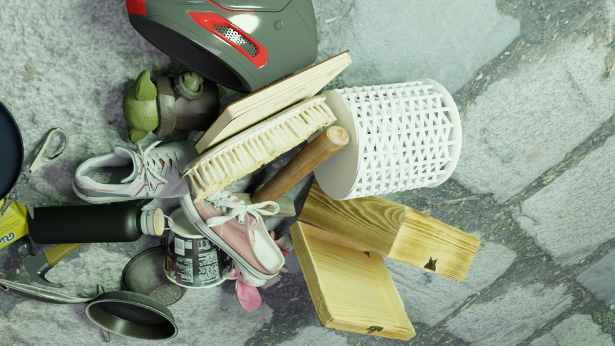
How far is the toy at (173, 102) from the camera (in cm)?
81.0
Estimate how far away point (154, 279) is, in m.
1.07
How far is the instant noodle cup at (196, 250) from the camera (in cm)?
100.9
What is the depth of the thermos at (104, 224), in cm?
86.5
